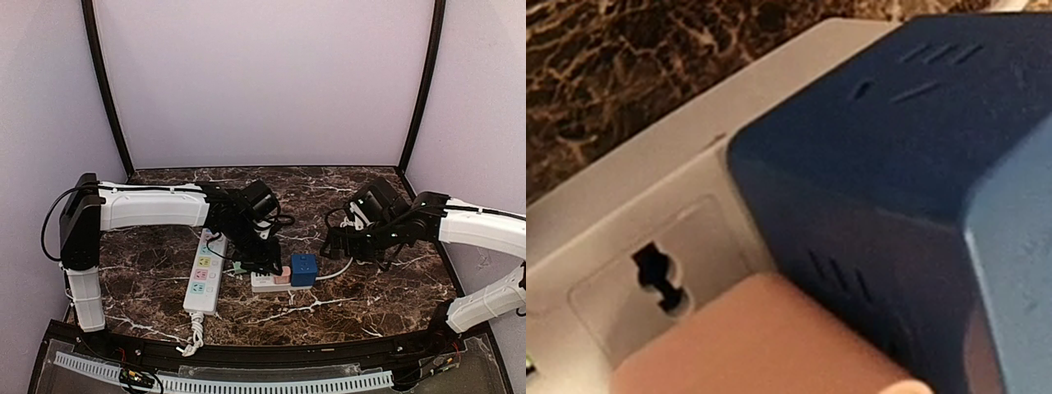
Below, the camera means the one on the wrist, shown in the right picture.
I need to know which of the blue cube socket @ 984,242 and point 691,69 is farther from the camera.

The more distant is point 691,69.

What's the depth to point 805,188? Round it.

10 centimetres.

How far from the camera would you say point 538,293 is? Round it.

It's about 11 centimetres away.

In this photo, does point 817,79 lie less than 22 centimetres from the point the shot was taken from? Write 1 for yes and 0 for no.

1

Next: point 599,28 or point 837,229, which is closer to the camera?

The nearer one is point 837,229.

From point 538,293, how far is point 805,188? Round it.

My estimate is 5 centimetres.

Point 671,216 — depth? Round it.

12 centimetres.

